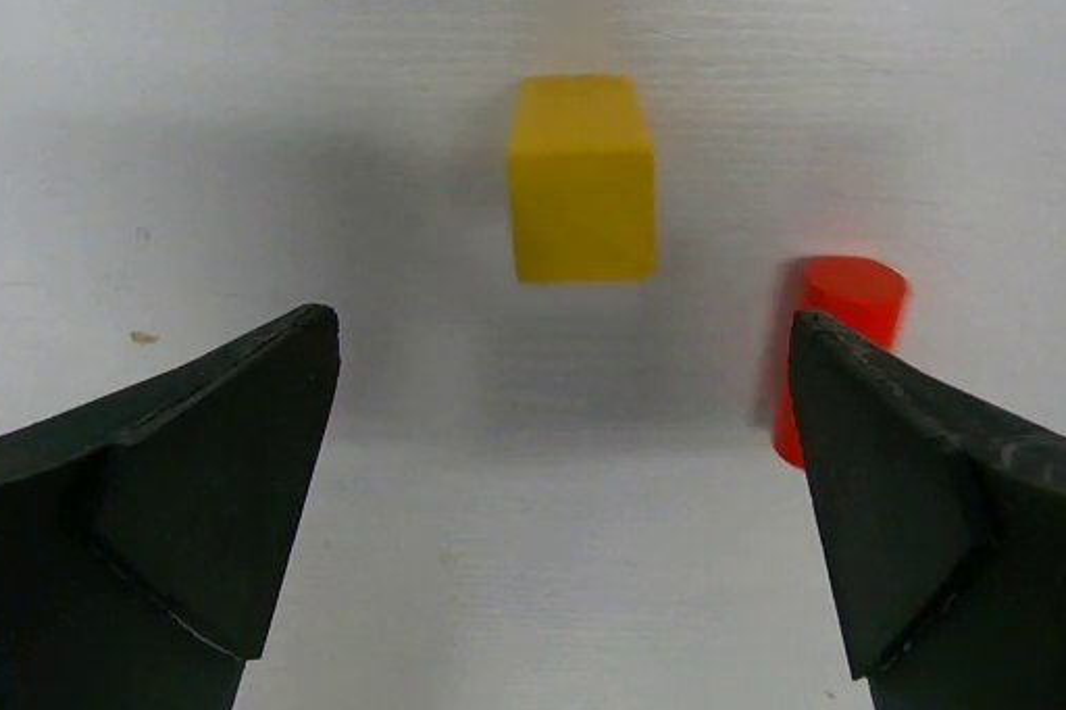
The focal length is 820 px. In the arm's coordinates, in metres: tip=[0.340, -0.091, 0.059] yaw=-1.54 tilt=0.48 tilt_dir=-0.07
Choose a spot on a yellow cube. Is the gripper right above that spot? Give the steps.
Yellow cube: at (584, 180)
Going straight down, the gripper lands at: (556, 224)
Offset right in the image ≈ 0.005 m
Offset up in the image ≈ 0.029 m
Image right, in the arm's axes = (cos(yaw), sin(yaw)) = (cos(-1.54), sin(-1.54)) = (0.031, -1.000)
Image up, in the arm's axes = (-sin(yaw), cos(yaw)) = (1.000, 0.031)
Move = offset right × image right + offset up × image up = 0.005 × (0.031, -1.000) + 0.029 × (1.000, 0.031) = (0.029, -0.004) m
New position = tip + move = (0.340, -0.091) + (0.029, -0.004) = (0.369, -0.095) m
Length of the move = √(0.029² + (-0.004)²) = 0.029 m
Lined up (within 0.02 m)? 0.029 ≥ 0.02, so no
